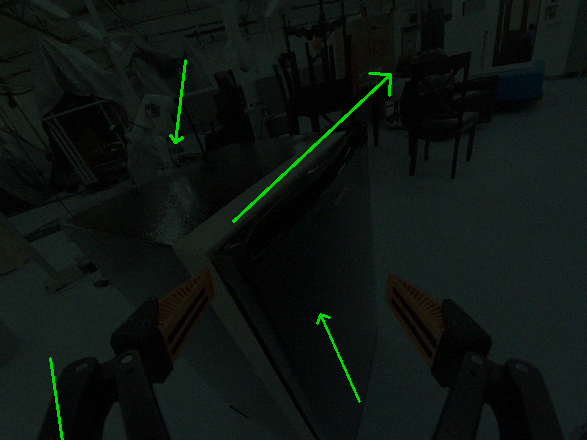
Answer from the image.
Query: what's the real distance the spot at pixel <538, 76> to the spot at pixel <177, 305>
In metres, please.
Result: 4.62 metres
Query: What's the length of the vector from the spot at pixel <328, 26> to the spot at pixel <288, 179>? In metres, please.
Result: 2.26 metres
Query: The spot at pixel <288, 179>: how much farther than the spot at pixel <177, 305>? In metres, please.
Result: 0.18 metres
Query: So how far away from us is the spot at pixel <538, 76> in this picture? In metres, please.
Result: 2.75 metres
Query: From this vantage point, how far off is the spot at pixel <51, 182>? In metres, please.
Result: 4.30 metres
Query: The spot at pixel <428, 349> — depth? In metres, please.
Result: 0.10 metres
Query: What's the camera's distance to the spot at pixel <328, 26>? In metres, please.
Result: 1.82 metres
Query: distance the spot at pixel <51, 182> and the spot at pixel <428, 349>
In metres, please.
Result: 6.71 metres
